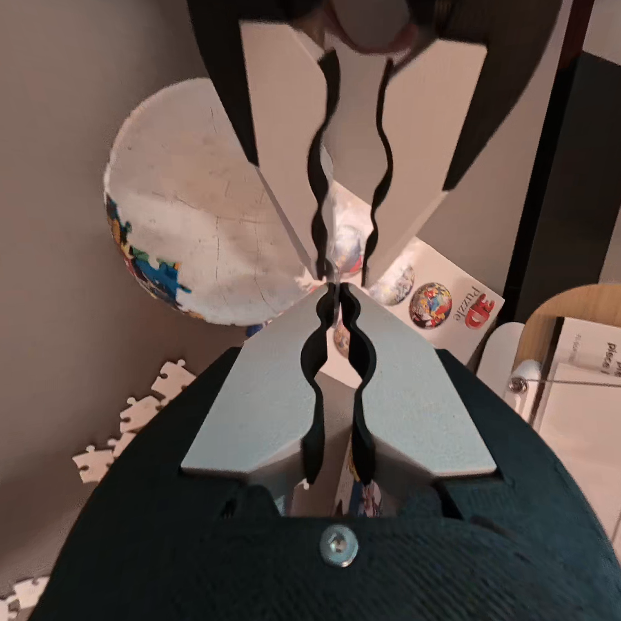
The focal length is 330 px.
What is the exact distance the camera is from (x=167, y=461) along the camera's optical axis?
67 millimetres

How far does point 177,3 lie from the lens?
236 millimetres

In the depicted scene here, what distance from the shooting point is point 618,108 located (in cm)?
29.4

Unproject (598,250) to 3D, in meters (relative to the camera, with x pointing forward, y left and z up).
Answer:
(0.322, -0.306, 0.063)

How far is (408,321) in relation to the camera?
1.006ft

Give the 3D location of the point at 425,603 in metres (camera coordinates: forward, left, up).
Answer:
(0.042, -0.016, -0.039)

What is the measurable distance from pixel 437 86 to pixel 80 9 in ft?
0.867

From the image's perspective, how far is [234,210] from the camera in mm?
259

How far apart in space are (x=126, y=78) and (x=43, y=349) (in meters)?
0.205

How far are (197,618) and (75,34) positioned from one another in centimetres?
32.0

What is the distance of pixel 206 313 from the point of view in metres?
0.186

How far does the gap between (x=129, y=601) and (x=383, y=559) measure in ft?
0.114

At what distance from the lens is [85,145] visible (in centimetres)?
24.5

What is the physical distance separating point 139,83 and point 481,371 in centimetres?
37.8

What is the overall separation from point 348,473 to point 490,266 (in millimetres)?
242

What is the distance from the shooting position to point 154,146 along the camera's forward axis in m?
0.206

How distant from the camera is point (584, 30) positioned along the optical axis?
0.912 feet

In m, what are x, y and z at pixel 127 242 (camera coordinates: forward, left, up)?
(0.156, 0.081, 0.030)
